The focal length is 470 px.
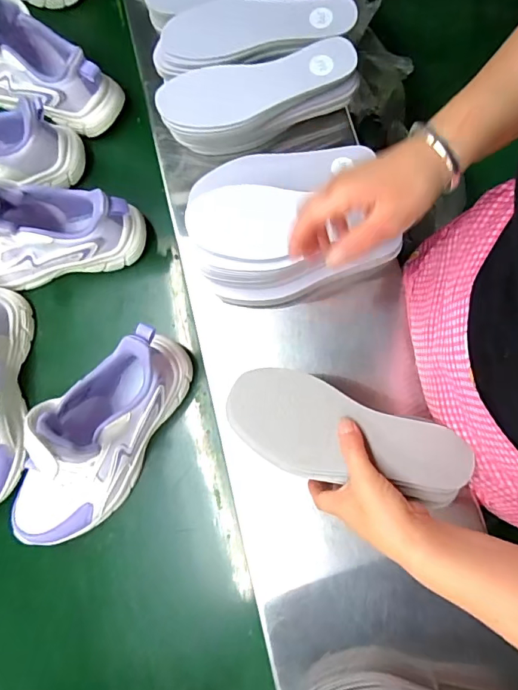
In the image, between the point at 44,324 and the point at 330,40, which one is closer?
the point at 330,40

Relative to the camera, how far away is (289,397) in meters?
0.422

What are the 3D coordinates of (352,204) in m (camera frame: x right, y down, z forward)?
(0.068, -0.101, 0.318)

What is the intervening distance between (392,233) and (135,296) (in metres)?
0.344

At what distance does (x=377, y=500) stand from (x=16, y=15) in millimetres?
630

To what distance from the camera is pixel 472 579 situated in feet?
1.040

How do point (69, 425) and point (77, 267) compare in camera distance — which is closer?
point (69, 425)

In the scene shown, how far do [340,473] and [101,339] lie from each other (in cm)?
32.4

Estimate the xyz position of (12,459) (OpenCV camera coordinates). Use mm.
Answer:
(-255, 117, 521)

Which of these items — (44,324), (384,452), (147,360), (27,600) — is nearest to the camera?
(384,452)

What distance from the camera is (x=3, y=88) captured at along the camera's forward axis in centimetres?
58.5

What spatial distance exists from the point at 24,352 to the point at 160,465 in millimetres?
204

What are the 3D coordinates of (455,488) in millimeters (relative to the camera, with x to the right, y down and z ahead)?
(167, 118, 386)

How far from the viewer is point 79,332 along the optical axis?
1.871 ft

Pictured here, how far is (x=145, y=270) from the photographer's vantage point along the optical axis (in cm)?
57.4

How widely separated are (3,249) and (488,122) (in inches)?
19.21

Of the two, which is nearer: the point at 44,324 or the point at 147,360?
the point at 147,360

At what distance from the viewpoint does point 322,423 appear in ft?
1.354

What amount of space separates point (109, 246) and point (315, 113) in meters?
0.282

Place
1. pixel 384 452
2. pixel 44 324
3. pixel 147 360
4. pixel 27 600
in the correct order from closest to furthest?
1. pixel 384 452
2. pixel 147 360
3. pixel 27 600
4. pixel 44 324

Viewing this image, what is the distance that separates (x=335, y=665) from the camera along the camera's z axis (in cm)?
46.2

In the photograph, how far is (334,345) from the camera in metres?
0.505

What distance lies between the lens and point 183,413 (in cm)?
54.4
